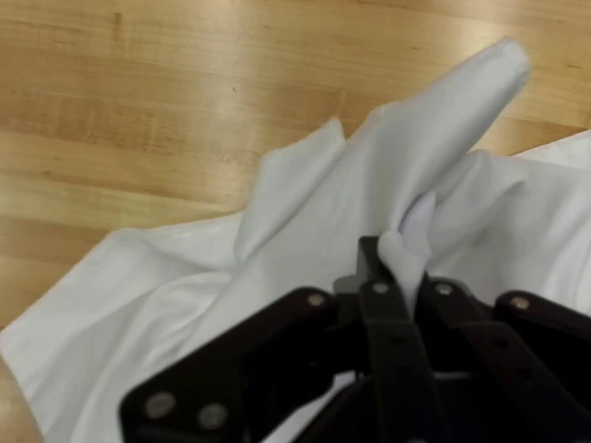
pixel 165,61 or pixel 243,327 nearer to camera pixel 243,327
Pixel 425,107 or pixel 197,197, which one's closer? pixel 425,107
distance camera pixel 367,215 17.3 centimetres
Work out how far pixel 585,115 is from the camera's viewpoint. 27.3 centimetres
does pixel 132,147 exceed 57 centimetres in distance from the camera nope
